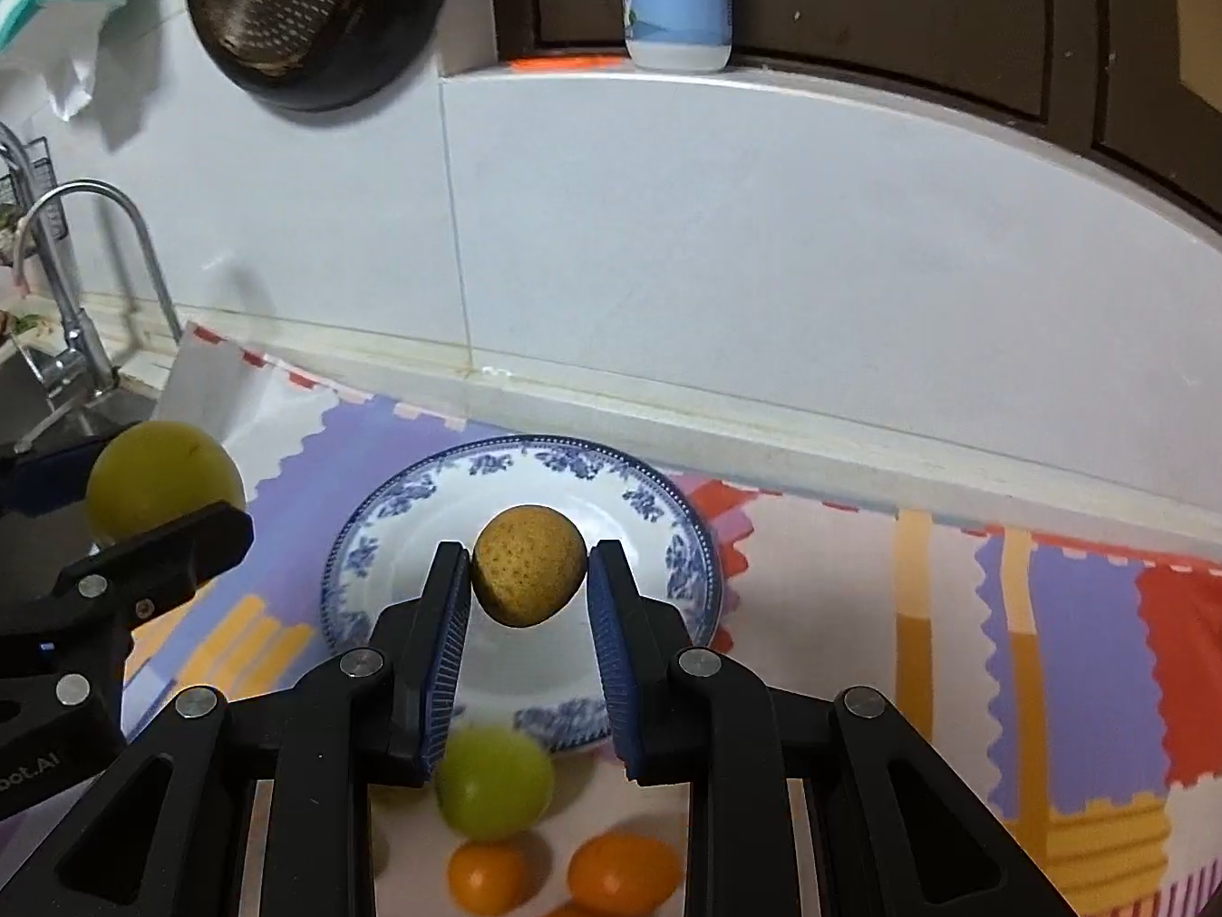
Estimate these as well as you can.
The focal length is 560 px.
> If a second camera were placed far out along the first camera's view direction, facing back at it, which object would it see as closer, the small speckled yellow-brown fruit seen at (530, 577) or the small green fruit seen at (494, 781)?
the small green fruit
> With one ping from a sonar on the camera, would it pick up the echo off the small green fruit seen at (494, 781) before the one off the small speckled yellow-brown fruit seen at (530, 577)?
no
